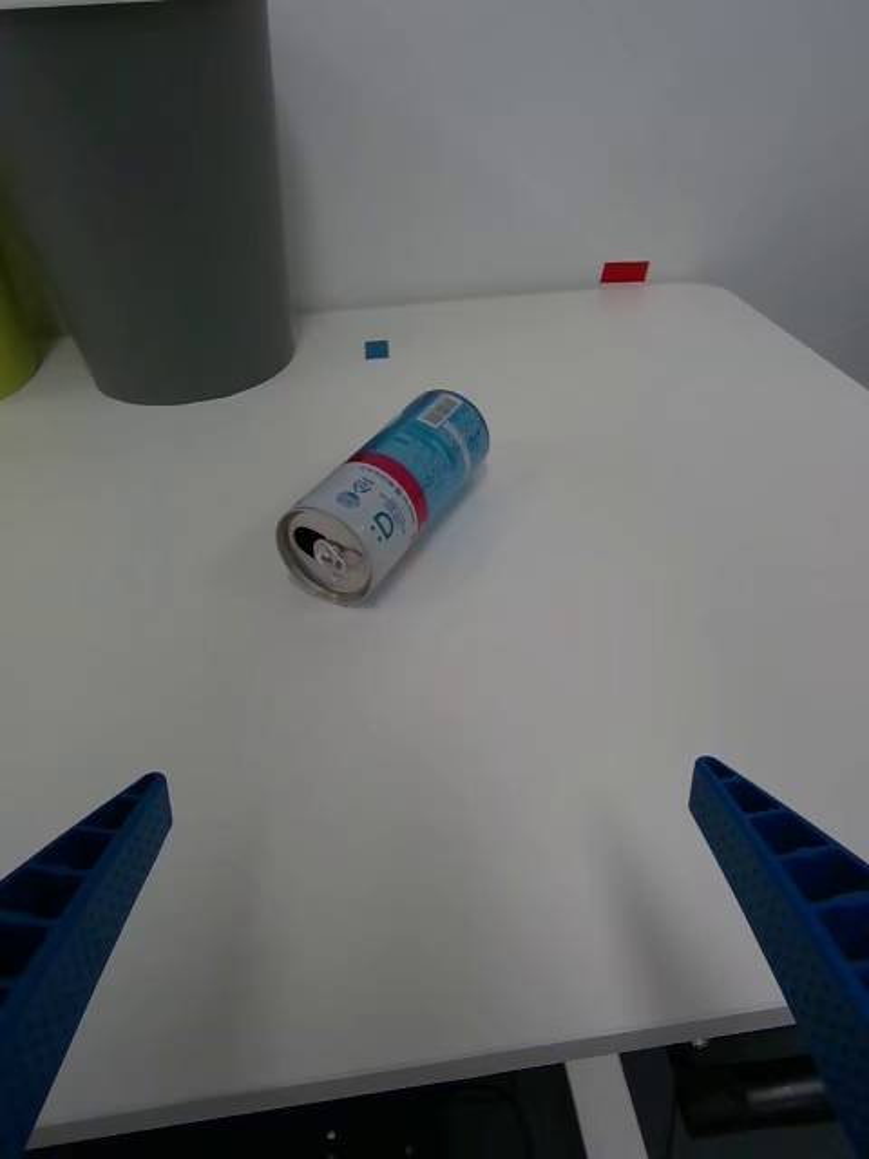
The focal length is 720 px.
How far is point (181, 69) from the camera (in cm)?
39.1
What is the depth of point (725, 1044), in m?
0.198
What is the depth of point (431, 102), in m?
0.564
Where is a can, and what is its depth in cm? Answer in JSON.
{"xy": [388, 491], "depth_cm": 32.8}
